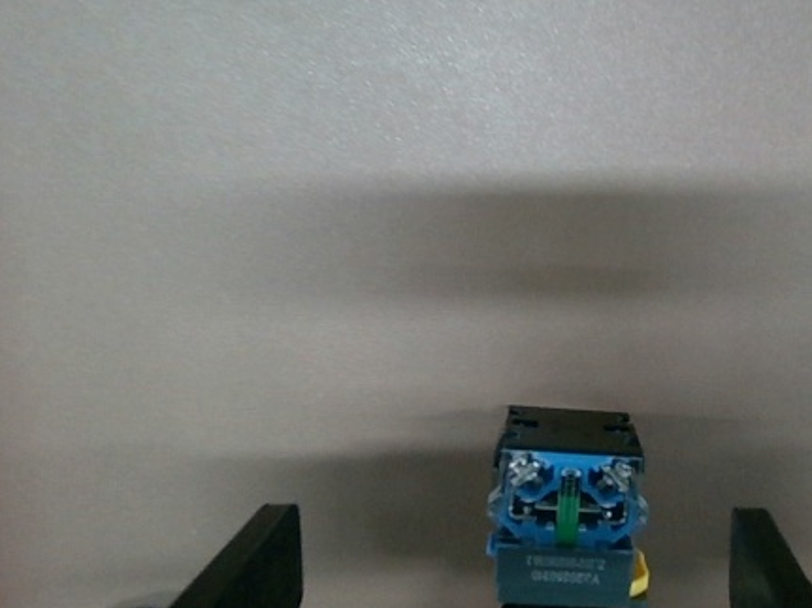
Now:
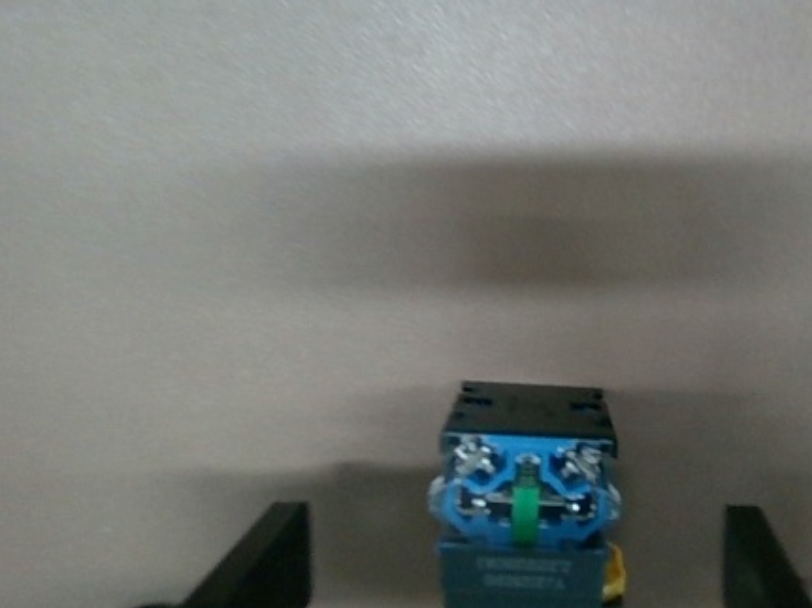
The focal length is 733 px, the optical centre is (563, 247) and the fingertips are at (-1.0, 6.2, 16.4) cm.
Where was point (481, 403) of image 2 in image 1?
[528, 425]
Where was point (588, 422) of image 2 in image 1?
[620, 442]
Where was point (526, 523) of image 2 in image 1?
[568, 527]
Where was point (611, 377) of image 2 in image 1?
[636, 402]
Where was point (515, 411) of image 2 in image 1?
[557, 432]
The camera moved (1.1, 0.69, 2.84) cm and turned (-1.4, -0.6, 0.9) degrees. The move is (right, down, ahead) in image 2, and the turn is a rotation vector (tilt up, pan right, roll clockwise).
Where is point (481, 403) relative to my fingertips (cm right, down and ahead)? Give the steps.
Match in image 1: (528, 425)
Lens distortion: small
Corrected for the turn = (528, 425) rotated by (1.4, 0.6, -0.9) degrees = (539, 407)
Disparity in x = 539 − 481 = 58 px
Pixels from centre = 539 − 563 = -24 px
Depth = (focal length × move right − pixels from centre × move ahead) ÷ disparity = (733 × 1.1 − (-24) × 2.84) ÷ 58 = (806.3 − (-68.16)) ÷ 58 = 874.46 ÷ 58 = 15.1 cm
Right of the camera = (x − centre x) × depth ÷ focal length = (481 − 563) × 15.1 ÷ 733 = -1.7 cm
Down from the camera = (y − centre y) × depth ÷ focal length = (403 − 247) × 15.1 ÷ 733 = 3.2 cm
From the fingertips = (right, down, depth) − fingertips = (-1.7, 3.2, 15.1) − (-1.0, 6.2, 16.4) = (-0.7, -3.0, -1.3) cm
Between the fingers? no
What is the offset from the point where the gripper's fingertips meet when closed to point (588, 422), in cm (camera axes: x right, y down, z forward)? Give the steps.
Match in image 1: (620, 442)
Lens distortion: small
Corrected for the turn = (620, 442) rotated by (1.4, 0.6, -0.9) degrees = (630, 422)
Disparity in x = 630 − 588 = 42 px
Pixels from centre = 630 − 563 = 67 px
Depth = (focal length × move right − pixels from centre × move ahead) ÷ disparity = (733 × 1.1 − 67 × 2.84) ÷ 42 = (806.3 − 190.28) ÷ 42 = 616.02 ÷ 42 = 14.7 cm
Right of the camera = (x − centre x) × depth ÷ focal length = (588 − 563) × 14.7 ÷ 733 = 0.5 cm
Down from the camera = (y − centre y) × depth ÷ focal length = (422 − 247) × 14.7 ÷ 733 = 3.5 cm
From the fingertips = (right, down, depth) − fingertips = (0.5, 3.5, 14.7) − (-1.0, 6.2, 16.4) = (1.5, -2.7, -1.7) cm
Between the fingers? no
